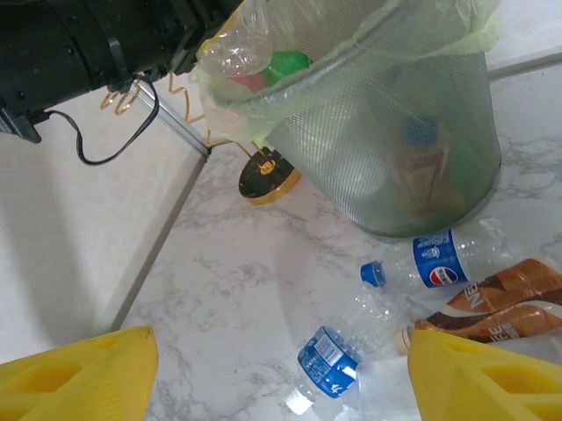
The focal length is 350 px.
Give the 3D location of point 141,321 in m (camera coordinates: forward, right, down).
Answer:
(0.698, -0.282, 0.220)

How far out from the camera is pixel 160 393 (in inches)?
22.00

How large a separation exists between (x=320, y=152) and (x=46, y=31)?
21.3cm

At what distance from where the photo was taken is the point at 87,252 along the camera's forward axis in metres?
0.753

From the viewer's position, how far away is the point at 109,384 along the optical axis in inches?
2.75

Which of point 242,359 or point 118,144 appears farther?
point 118,144

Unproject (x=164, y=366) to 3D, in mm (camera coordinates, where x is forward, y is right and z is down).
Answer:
(588, -199, 262)

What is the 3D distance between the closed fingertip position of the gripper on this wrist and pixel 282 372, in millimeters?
397

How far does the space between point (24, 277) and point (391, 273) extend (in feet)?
2.234

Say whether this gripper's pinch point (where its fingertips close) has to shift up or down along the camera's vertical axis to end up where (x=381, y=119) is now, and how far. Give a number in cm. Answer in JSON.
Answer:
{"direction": "up", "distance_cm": 11.1}

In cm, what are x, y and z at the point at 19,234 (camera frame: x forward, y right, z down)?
(65.8, -50.2, 4.1)

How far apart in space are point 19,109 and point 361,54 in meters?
0.210

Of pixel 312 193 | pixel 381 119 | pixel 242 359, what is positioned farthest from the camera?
pixel 312 193

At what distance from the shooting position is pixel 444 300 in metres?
0.380

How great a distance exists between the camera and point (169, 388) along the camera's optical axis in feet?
1.814

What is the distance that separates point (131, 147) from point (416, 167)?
0.716 meters

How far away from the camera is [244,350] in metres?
0.506

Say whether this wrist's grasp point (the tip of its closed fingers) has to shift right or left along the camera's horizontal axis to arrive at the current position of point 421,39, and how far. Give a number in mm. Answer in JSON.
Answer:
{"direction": "right", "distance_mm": 96}

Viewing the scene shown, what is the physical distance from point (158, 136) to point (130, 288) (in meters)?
0.388

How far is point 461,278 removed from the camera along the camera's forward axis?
0.343m

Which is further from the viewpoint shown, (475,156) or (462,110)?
(475,156)

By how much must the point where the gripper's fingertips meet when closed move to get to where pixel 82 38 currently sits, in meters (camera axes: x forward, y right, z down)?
(0.108, -0.117, -0.139)

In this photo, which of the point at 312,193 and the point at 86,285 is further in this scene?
the point at 86,285

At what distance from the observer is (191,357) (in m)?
0.561

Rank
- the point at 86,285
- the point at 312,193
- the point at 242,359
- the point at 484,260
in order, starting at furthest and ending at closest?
the point at 86,285 → the point at 312,193 → the point at 242,359 → the point at 484,260

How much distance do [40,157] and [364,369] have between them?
2.347ft

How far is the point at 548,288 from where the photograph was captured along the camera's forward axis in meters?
0.278
